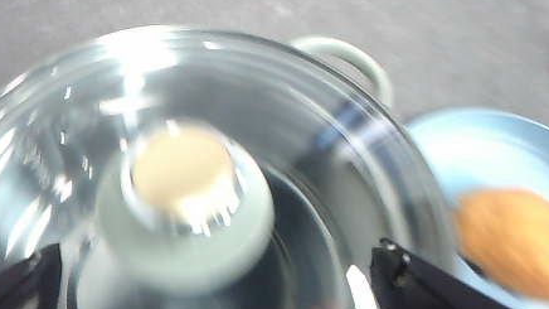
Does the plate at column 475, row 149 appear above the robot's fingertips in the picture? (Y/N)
Y
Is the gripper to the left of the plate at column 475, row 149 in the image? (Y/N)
Y
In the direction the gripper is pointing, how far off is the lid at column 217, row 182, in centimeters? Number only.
8.0
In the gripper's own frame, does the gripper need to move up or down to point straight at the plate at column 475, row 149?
down
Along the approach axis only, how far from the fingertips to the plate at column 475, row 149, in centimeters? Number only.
30.1
